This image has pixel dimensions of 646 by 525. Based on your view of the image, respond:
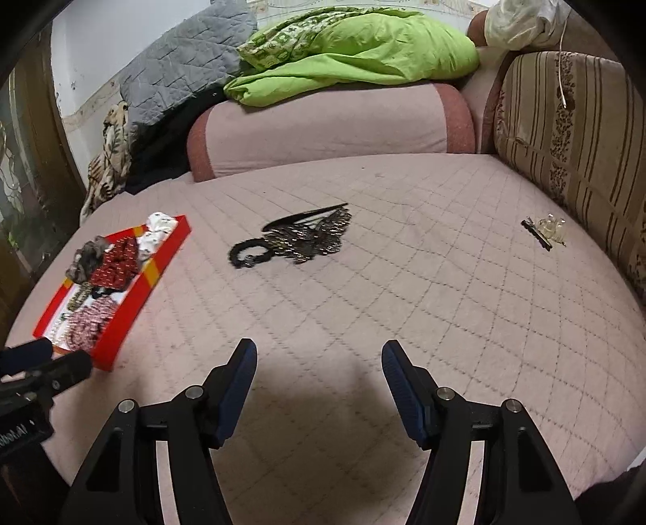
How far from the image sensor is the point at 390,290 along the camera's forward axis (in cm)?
21.9

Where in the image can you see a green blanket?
[355,53]

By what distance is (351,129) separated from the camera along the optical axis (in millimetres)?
515

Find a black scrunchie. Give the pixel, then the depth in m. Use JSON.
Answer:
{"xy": [248, 253], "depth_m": 0.297}

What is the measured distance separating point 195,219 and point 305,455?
409mm

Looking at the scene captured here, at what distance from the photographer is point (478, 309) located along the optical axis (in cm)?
18.2

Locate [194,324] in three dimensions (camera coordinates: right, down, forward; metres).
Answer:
(-0.122, 0.045, 0.220)

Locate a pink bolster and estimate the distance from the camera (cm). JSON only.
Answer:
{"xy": [331, 129], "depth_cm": 52.0}

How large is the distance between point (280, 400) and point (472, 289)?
190mm

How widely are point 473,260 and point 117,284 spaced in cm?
43.1

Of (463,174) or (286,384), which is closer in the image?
(286,384)

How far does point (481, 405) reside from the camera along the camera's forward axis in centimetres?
6.7

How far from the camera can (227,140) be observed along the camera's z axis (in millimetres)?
547

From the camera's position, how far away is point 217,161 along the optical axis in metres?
0.578

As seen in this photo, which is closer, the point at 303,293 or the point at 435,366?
the point at 435,366

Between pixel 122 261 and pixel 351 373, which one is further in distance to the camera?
pixel 122 261

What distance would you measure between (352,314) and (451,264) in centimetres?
11.9

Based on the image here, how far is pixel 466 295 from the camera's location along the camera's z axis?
19.6 cm

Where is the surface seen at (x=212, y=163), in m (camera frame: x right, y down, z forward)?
(-0.290, -0.316, 0.582)

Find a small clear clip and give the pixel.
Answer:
[551, 228]

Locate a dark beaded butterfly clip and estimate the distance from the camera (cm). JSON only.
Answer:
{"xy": [313, 236], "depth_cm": 25.5}

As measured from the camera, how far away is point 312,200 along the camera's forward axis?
37.0 cm
